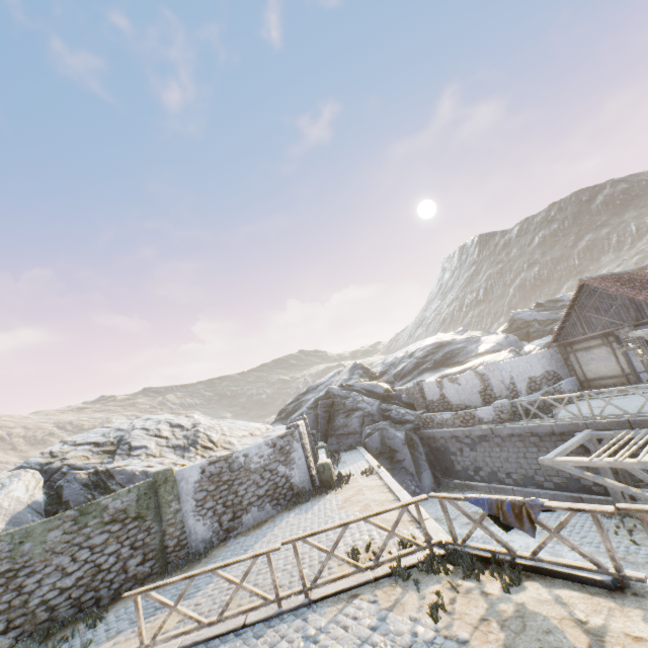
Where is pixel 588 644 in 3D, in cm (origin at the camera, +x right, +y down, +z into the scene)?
(346, 419, 423)

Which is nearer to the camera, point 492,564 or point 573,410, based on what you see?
point 492,564

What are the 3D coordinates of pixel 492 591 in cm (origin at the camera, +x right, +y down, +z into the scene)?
(294, 467, 565)

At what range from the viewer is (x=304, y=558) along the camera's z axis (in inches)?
352

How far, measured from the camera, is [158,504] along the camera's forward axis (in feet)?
37.5

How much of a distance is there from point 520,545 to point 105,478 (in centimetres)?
1660

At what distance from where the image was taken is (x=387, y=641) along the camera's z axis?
17.3ft

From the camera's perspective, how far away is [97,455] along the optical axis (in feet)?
59.0

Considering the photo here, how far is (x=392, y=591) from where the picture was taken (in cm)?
645

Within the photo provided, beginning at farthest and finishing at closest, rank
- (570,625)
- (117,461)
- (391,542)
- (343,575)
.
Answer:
(117,461) → (391,542) → (343,575) → (570,625)

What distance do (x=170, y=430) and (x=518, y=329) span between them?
121 feet

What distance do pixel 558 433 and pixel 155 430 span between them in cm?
2244

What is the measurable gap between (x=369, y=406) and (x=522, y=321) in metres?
24.0

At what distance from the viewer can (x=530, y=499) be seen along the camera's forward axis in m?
5.84

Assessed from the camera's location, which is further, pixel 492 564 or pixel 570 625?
pixel 492 564

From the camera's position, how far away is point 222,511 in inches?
494

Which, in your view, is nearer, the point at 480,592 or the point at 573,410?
the point at 480,592

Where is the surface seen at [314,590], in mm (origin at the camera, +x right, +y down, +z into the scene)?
(-213, 5912, 7180)

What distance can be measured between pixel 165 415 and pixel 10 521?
50.1 feet

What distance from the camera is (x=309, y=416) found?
27.3 meters

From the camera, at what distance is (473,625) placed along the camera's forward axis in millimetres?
5078

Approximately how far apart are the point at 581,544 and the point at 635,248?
96.2m

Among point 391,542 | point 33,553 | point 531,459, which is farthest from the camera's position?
point 531,459
